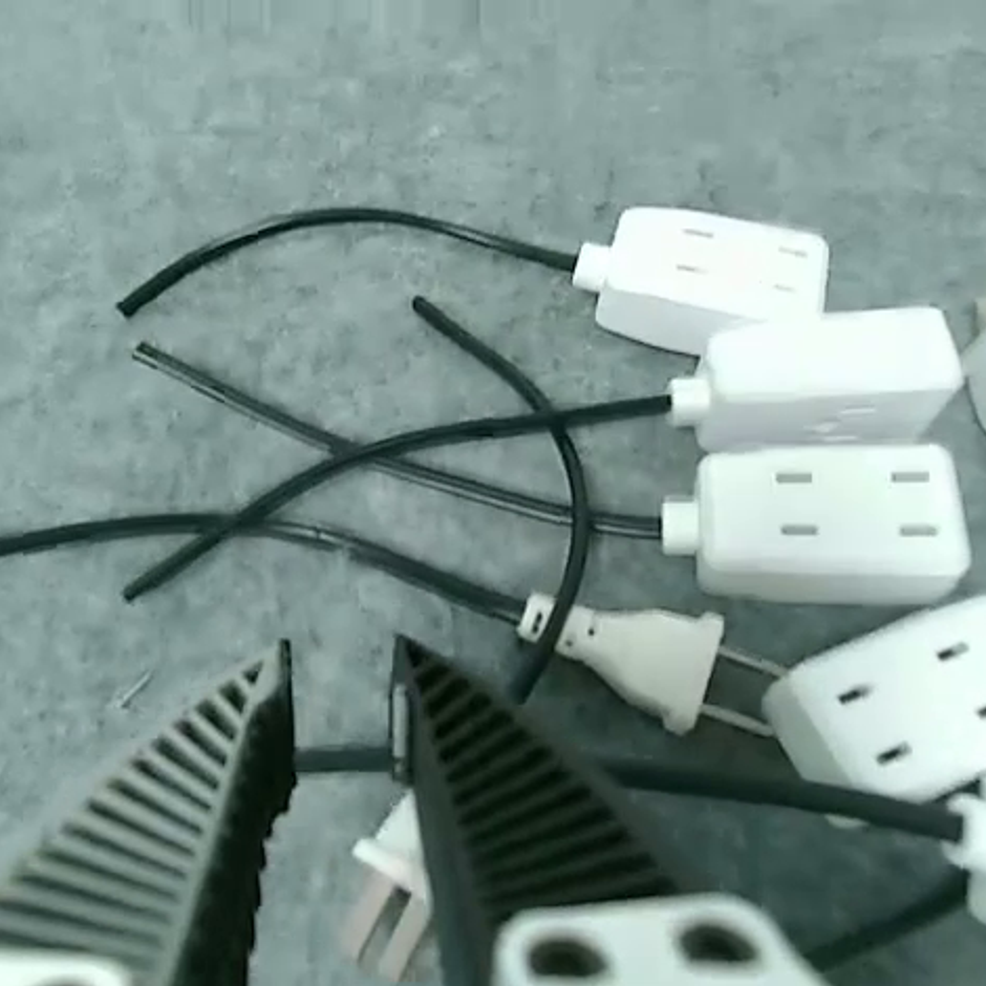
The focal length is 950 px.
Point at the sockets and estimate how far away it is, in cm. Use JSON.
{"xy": [823, 523], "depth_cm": 17.2}
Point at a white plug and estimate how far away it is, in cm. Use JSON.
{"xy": [397, 848], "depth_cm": 15.7}
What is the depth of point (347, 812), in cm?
16.7
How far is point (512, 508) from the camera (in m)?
0.187
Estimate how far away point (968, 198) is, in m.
0.213
